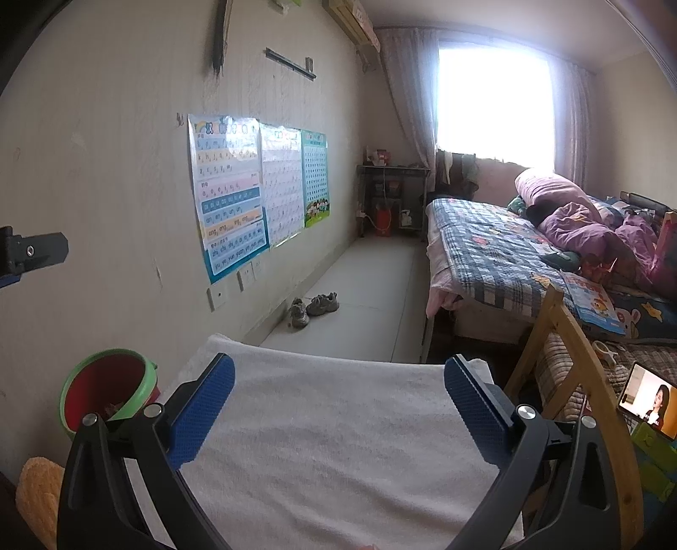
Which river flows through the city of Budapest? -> The Danube
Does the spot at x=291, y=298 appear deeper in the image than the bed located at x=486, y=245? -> yes
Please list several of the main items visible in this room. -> Bed, wall posters, shoes, curtains, window
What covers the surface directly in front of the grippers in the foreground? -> A plain white cloth
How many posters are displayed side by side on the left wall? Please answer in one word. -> Three
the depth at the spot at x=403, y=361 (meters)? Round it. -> 1.0
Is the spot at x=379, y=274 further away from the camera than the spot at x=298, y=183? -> yes
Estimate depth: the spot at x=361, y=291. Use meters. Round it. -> 1.6
